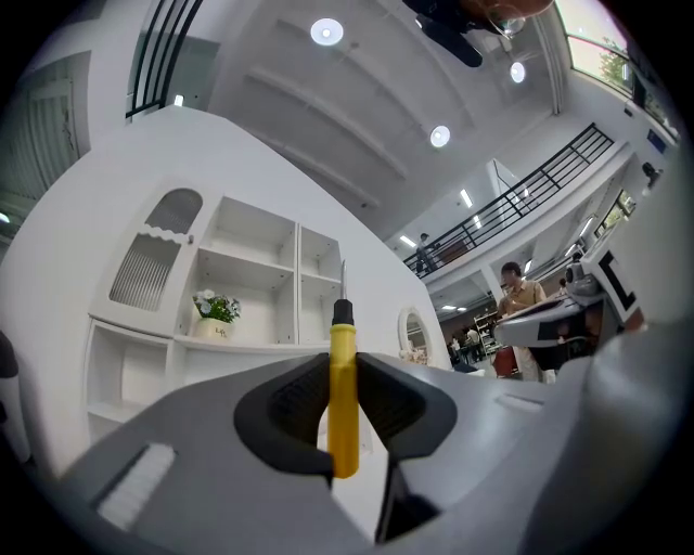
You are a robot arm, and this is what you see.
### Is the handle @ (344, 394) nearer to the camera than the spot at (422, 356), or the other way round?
The handle @ (344, 394), it seems.

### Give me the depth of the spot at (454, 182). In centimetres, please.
It's 415.1 cm away.

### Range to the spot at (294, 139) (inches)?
About 144.0 in.

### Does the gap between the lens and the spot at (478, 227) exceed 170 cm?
yep

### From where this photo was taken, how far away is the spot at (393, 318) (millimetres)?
I'd say 1436 mm.

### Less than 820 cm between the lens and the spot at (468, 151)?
yep

